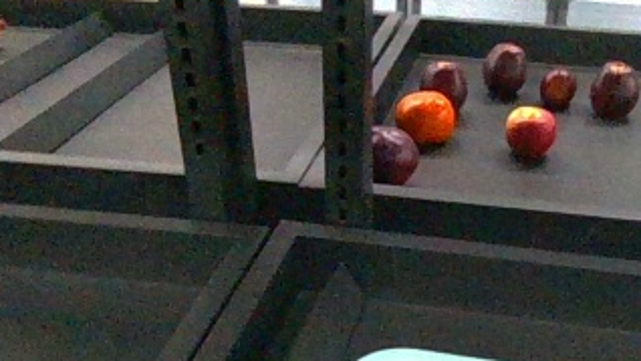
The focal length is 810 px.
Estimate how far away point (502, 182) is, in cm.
118.8
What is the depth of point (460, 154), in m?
1.276
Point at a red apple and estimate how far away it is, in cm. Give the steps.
Position in the image: (533, 128)
Endpoints: (531, 107), (531, 160)
Span in the image = 160 - 107 = 53 px
Actual span ≈ 8.2 cm
Depth = focal length · actual span / span in the image = 810 · 8.2 / 53 = 125.3 cm
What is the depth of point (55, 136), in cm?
127.3
